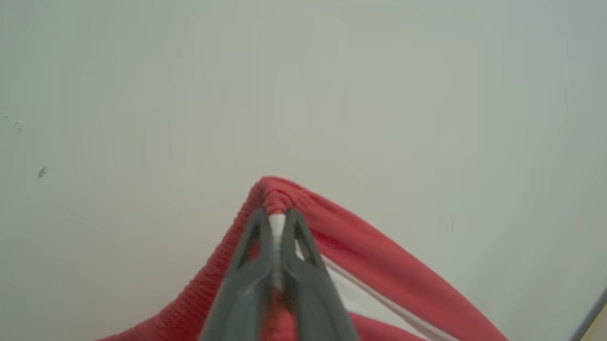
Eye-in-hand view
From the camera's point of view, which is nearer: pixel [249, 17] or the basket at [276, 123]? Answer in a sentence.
The camera can't see the basket from here.
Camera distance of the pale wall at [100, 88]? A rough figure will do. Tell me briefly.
26 centimeters, roughly.
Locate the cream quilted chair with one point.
I can't find the cream quilted chair in this picture.
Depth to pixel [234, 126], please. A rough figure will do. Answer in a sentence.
That's 34 centimeters.
